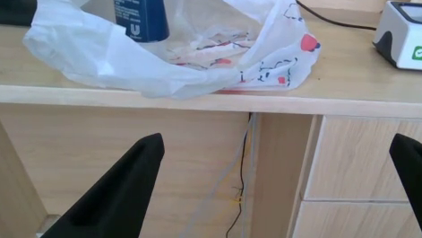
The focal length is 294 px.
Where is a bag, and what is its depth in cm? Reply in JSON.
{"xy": [195, 50], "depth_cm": 38.9}
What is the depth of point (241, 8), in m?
0.432
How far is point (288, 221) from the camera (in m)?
0.448
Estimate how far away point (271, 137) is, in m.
0.639
